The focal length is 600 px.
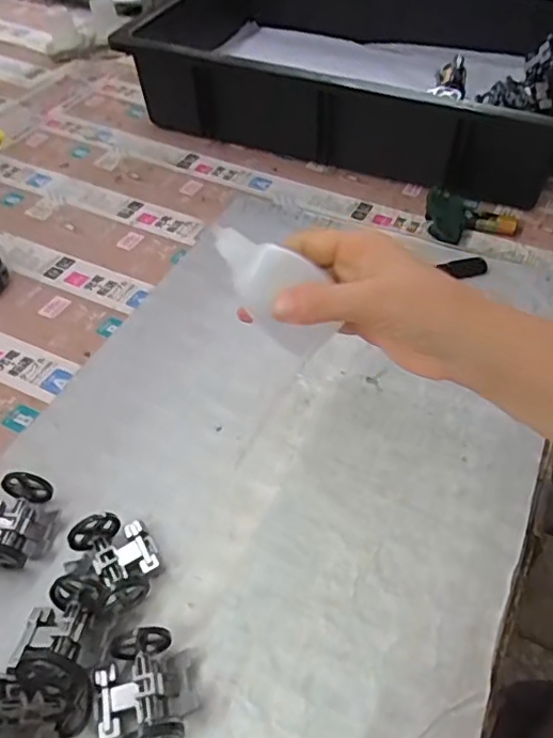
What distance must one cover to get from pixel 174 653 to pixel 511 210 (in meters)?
0.460

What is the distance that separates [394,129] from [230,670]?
45.6cm

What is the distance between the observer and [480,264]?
486 millimetres

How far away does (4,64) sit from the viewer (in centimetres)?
76.5

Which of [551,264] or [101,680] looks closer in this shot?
[101,680]

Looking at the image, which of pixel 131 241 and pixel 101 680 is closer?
pixel 101 680

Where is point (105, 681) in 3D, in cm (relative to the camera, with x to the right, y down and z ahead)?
(-7.9, 14.5, 27.7)

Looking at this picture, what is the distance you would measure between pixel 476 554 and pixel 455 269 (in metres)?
0.251

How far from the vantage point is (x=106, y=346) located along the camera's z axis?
0.445m

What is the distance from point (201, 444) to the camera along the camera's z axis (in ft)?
1.250

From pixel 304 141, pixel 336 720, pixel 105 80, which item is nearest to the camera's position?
pixel 336 720

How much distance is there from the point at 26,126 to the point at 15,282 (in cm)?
26.1

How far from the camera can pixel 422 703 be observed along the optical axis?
275mm

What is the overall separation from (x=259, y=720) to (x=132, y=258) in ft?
1.212

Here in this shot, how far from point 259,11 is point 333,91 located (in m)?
0.328

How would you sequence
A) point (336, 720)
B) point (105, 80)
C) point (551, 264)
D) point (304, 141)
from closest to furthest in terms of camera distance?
point (336, 720) < point (551, 264) < point (304, 141) < point (105, 80)

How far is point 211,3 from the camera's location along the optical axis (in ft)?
2.502

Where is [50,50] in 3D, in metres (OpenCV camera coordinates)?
(-0.276, -0.390, 0.768)

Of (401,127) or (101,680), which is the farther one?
(401,127)

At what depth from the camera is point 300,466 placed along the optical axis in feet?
1.210

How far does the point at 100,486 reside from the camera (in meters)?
0.362

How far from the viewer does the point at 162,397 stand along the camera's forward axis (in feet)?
1.341

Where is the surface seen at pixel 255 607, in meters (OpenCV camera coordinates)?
(-0.011, 0.124, 0.309)
